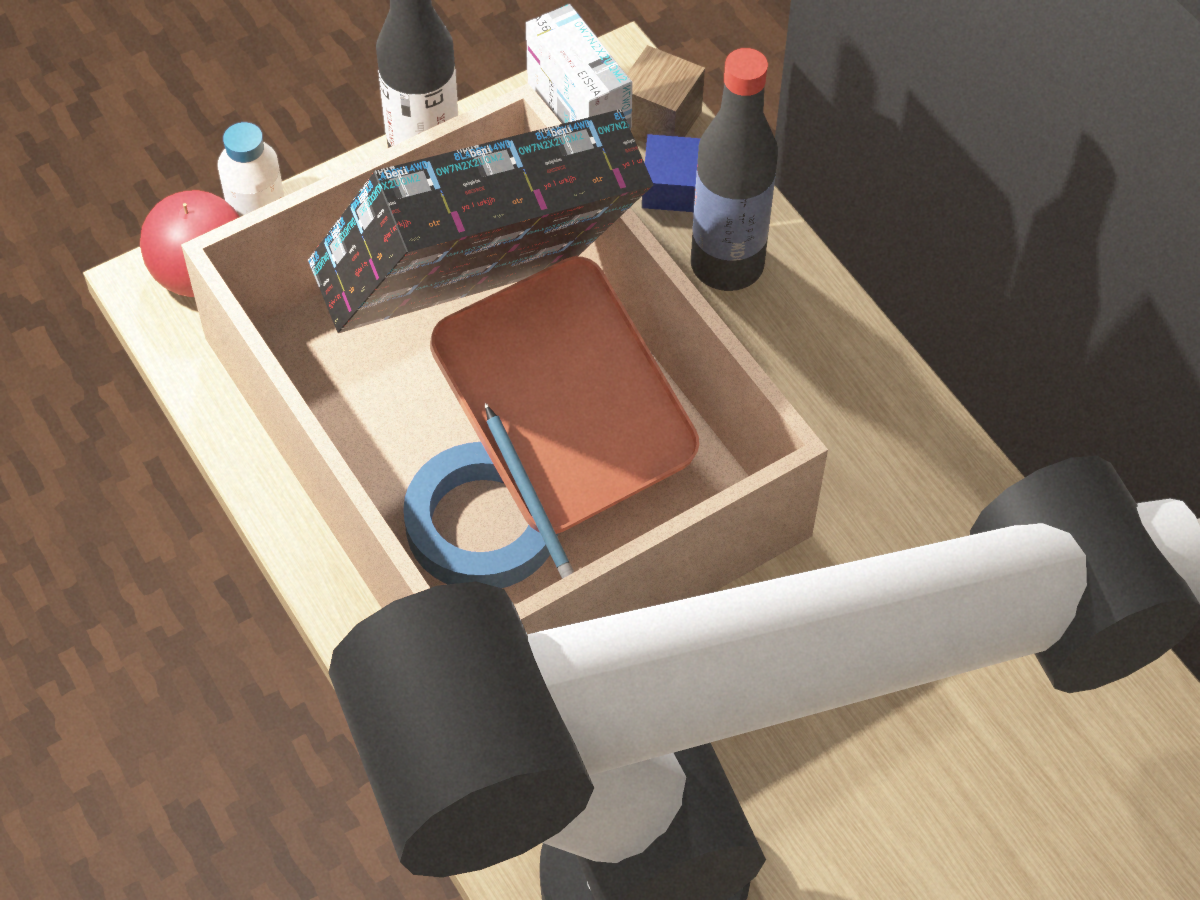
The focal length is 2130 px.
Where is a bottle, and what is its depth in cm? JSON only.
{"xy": [249, 169], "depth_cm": 165.9}
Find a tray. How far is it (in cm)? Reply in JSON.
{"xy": [565, 391], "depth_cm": 156.2}
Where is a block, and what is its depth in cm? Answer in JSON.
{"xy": [664, 94], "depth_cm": 174.0}
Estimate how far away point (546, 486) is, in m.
1.539
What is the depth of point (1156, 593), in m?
1.334
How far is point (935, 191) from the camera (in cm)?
191.1
